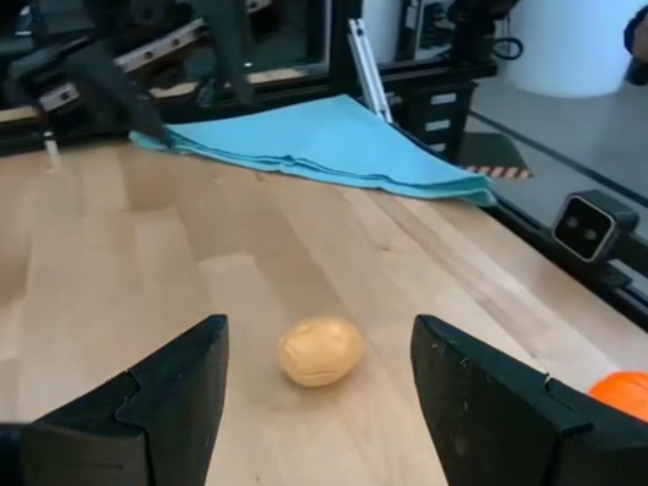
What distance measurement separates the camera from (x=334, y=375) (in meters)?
0.290

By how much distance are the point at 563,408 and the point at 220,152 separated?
52.4cm

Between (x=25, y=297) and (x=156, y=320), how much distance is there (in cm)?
11.6

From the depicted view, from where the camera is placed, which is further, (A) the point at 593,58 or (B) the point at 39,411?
(A) the point at 593,58

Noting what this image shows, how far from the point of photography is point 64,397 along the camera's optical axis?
28.2cm

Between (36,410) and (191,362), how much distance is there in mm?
267

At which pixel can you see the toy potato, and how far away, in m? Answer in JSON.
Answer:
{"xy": [320, 349], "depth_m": 0.288}

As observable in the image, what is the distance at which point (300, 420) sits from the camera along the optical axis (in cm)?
28.0

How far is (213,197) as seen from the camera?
0.483 m

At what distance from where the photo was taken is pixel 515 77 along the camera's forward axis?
10.553 feet

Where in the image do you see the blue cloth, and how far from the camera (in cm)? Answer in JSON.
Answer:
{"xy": [310, 141], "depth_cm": 57.1}

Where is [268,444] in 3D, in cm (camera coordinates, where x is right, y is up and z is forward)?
(-3.3, -11.7, 26.6)

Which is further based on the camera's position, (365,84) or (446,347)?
(365,84)

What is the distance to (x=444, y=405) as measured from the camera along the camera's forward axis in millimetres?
89

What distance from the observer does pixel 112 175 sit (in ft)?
1.693

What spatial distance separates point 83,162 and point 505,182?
6.465ft

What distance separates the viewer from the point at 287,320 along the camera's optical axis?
346 millimetres

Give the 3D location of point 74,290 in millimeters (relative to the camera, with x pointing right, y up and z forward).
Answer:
(-204, -38, 362)

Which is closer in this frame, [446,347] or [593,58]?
[446,347]
